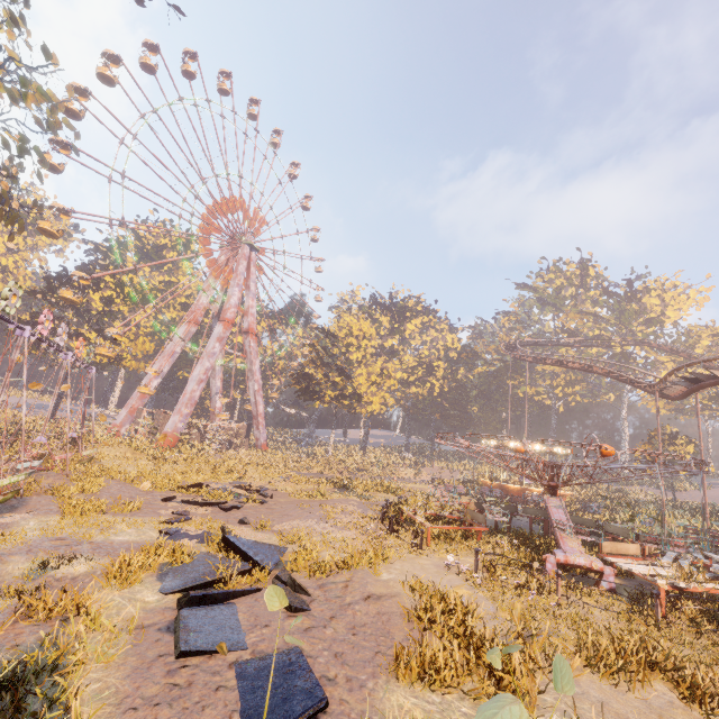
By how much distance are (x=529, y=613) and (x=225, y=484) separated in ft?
61.2

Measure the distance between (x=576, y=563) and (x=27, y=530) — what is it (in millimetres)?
16114

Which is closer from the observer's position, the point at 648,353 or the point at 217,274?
the point at 217,274

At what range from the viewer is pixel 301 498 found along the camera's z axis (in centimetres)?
2033

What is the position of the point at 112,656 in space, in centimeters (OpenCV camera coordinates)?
(-351, 423, 512)

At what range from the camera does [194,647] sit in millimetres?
5602

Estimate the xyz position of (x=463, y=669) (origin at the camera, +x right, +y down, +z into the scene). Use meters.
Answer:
(1.64, 4.88, 5.66)

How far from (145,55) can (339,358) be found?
1550 inches

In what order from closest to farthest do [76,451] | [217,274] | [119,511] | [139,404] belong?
[119,511], [76,451], [139,404], [217,274]

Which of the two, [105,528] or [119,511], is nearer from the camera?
[105,528]

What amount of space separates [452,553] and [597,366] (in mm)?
26580

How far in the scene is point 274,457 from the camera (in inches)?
1714

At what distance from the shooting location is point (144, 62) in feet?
119

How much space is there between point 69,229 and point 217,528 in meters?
85.8

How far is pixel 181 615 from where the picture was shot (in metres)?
6.45

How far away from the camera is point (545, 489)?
50.3ft

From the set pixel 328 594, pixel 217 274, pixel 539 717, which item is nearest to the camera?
pixel 539 717

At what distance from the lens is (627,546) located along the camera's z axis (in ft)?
38.7

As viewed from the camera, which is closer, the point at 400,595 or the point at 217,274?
the point at 400,595

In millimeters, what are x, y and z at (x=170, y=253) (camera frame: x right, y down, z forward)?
(-35806, -20081, 68000)

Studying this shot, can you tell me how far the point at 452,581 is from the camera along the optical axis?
30.5 feet

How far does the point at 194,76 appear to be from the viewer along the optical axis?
137 feet

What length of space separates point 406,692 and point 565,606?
546cm
